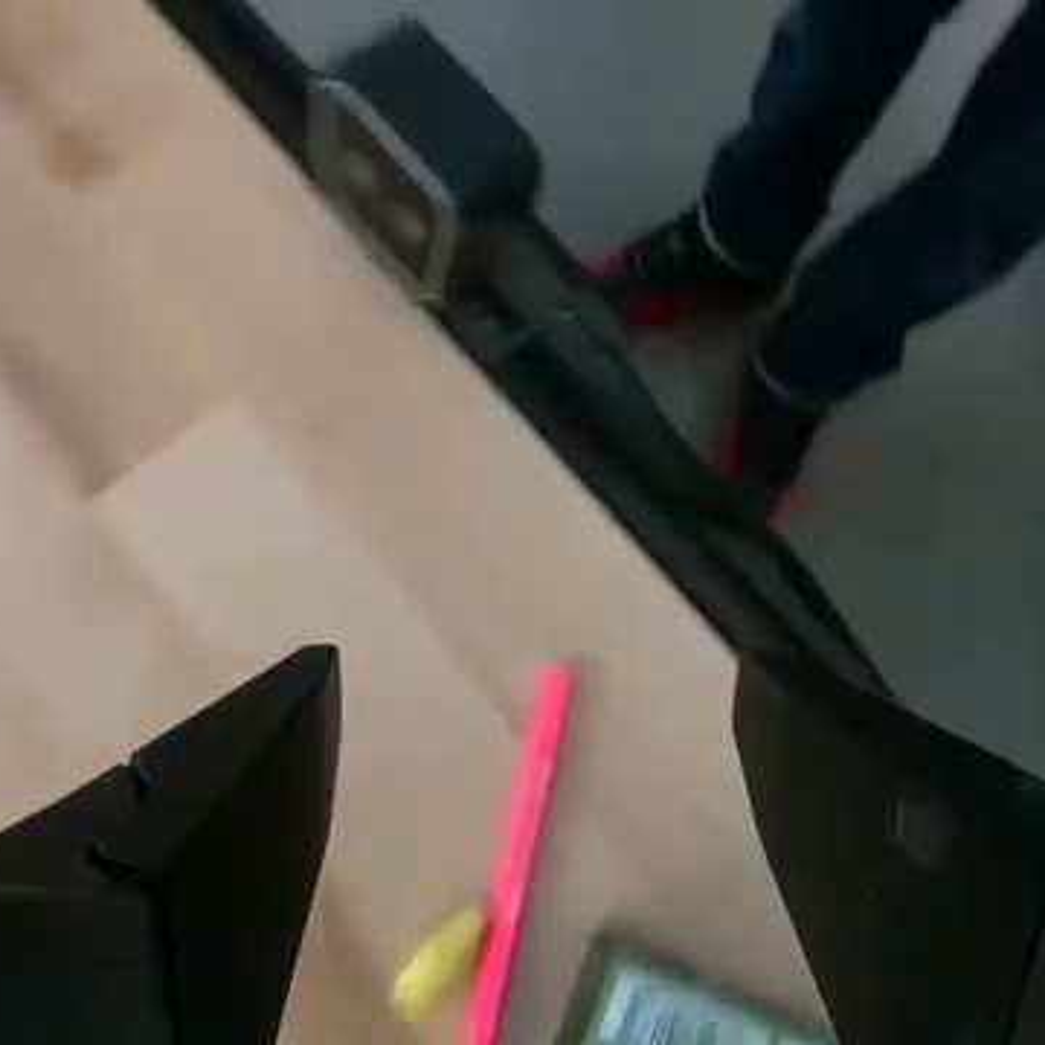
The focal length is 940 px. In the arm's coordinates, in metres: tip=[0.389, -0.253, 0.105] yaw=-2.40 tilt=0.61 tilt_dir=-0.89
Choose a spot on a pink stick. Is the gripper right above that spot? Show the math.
Pink stick: pixel (523, 837)
Spot straight below the gripper: (496, 738)
Gap right in the image ≈ 0.006 m
Gap up in the image ≈ -0.022 m
Image right, in the arm's axes = (cos(yaw), sin(yaw)) = (cos(-2.40), sin(-2.40)) = (-0.737, -0.675)
Image up, in the arm's axes = (-sin(yaw), cos(yaw)) = (0.675, -0.737)
Move = gap right × image right + gap up × image up = 0.006 × (-0.737, -0.675) + (-0.022) × (0.675, -0.737) = (-0.019, 0.012) m
Target = tip + move = (0.389, -0.253) + (-0.019, 0.012) = (0.370, -0.241) m
Distance to move = √((-0.019)² + 0.012²) = 0.022 m
Lined up (within 0.02 m)? 0.022 ≥ 0.02, so no
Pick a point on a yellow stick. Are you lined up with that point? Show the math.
Yellow stick: pixel (439, 959)
Spot straight below the gripper: (496, 738)
Gap right in the image ≈ -0.013 m
Gap up in the image ≈ -0.048 m
Image right, in the arm's axes = (cos(yaw), sin(yaw)) = (cos(-2.40), sin(-2.40)) = (-0.737, -0.675)
Image up, in the arm's axes = (-sin(yaw), cos(yaw)) = (0.675, -0.737)
Move = gap right × image right + gap up × image up = -0.013 × (-0.737, -0.675) + (-0.048) × (0.675, -0.737) = (-0.023, 0.044) m
Target = tip + move = (0.389, -0.253) + (-0.023, 0.044) = (0.366, -0.209) m
Distance to move = √((-0.023)² + 0.044²) = 0.050 m
Lined up (within 0.02 m)? 0.050 ≥ 0.02, so no
